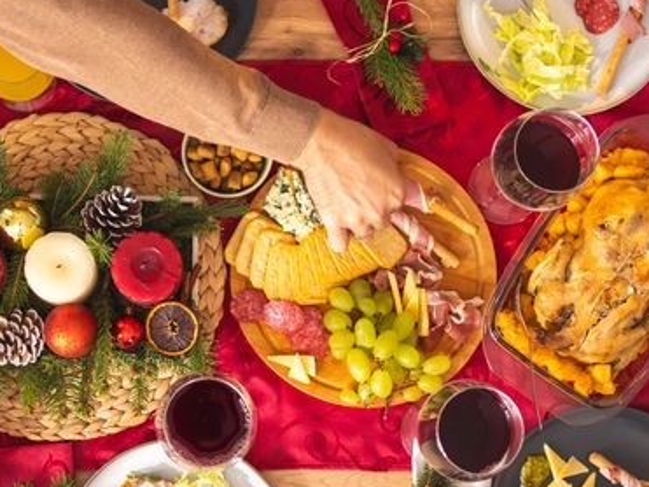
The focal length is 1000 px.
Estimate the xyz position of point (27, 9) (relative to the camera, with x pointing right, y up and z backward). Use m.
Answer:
(-0.39, 0.31, -1.30)

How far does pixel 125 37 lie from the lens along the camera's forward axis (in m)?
1.34

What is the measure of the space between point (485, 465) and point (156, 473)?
1.65ft

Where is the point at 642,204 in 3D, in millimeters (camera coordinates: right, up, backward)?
(484, 60, -1561)

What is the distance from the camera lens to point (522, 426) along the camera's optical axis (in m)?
1.53

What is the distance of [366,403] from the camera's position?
5.08ft

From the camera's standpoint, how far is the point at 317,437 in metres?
1.60

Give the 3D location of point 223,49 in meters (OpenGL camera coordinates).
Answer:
(-0.17, 0.32, -1.65)

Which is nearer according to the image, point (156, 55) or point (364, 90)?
point (156, 55)

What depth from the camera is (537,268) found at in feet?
5.14

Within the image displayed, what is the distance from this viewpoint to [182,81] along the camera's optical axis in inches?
54.4

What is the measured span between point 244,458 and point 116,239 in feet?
1.32

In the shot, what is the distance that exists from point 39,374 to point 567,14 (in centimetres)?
104

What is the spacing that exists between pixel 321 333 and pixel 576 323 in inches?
15.2

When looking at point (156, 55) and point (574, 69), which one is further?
point (574, 69)

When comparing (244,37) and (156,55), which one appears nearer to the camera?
(156,55)

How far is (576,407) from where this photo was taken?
1.57 m

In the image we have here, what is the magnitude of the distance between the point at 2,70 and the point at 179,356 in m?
0.55

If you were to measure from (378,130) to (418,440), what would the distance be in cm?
51

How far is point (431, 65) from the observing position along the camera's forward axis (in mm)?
1698

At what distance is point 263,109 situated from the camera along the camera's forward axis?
1.43 m
